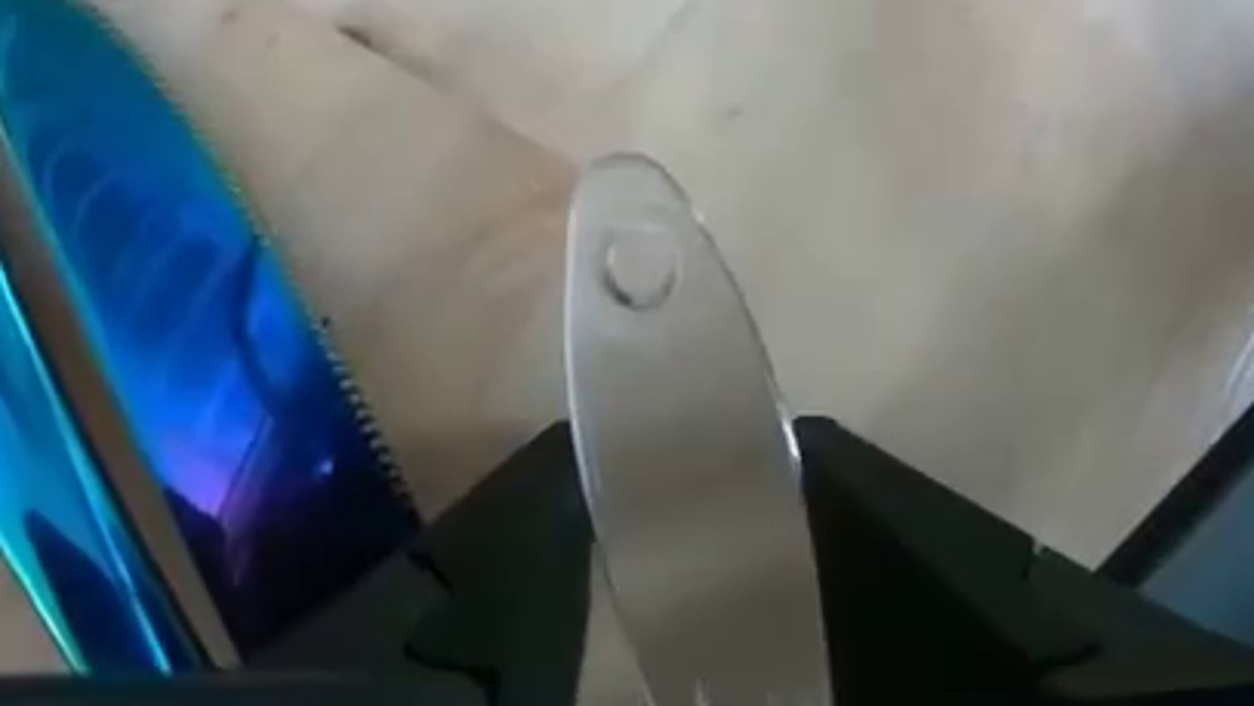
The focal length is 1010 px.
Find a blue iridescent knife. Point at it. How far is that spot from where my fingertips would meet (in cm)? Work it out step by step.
Where the fingertips would meet: at (714, 472), depth ≈ 10.9 cm
Blue iridescent knife: at (235, 396), depth ≈ 9.2 cm
Ahead = object depth − fingertip depth = 9.2 − 10.9 = -1.7 cm
Right of the fingertips ≈ -4.6 cm
Down from the fingertips ≈ -1.0 cm
Straight-line distance = √(ahead² + right² + down²) = √((-1.7)² + (-4.6)² + (-1.0)²) = 5.0 cm
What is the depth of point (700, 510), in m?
0.096
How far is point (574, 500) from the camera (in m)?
0.092
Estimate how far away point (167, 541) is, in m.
0.099
